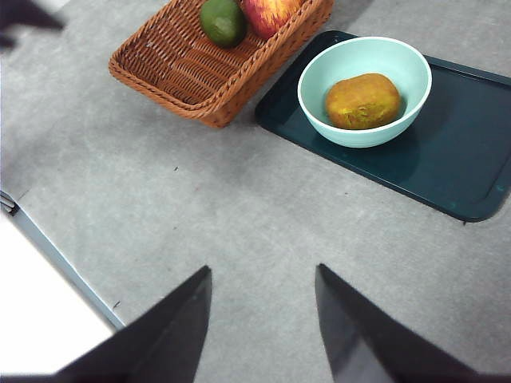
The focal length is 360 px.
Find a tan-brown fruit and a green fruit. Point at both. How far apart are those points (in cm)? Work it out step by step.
Tan-brown fruit: pixel (363, 100), depth ≈ 34.0 cm
Green fruit: pixel (222, 21), depth ≈ 45.1 cm
Difference across the image ≈ 19.3 cm
Depth difference = 45.1 - 34.0 = 11.1 cm
Total distance = sqrt(difference across the image^2 + depth difference^2) = sqrt(19.3^2 + 11.1^2) = 22.3 cm
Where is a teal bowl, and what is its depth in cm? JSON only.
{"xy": [351, 56], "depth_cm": 37.6}
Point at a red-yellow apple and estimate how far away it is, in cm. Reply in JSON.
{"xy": [267, 12], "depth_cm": 42.1}
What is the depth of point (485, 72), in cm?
37.3
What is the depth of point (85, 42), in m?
0.610
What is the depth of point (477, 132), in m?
0.345
